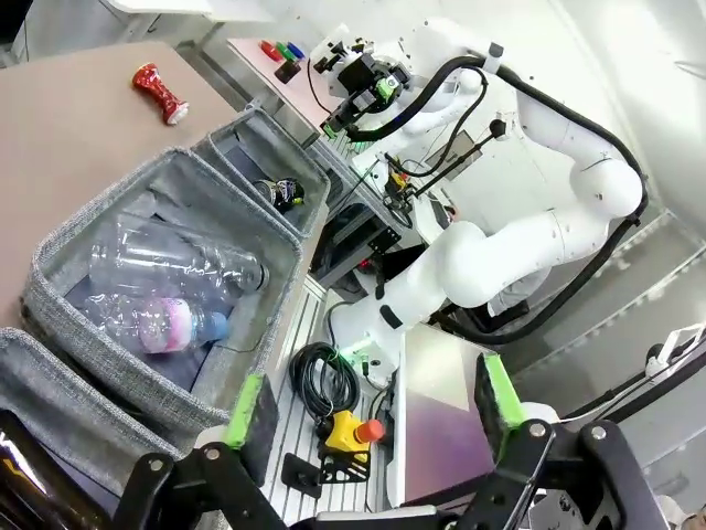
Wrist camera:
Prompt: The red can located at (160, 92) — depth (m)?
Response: 0.588 m

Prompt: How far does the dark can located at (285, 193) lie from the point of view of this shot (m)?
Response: 0.714 m

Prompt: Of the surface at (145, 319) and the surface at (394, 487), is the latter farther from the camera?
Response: Yes

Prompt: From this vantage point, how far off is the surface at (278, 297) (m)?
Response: 0.461 m

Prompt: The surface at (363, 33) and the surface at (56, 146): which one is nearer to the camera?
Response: The surface at (56, 146)

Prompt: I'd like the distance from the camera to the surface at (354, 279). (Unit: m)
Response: 2.574 m

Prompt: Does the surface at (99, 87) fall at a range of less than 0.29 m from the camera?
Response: No

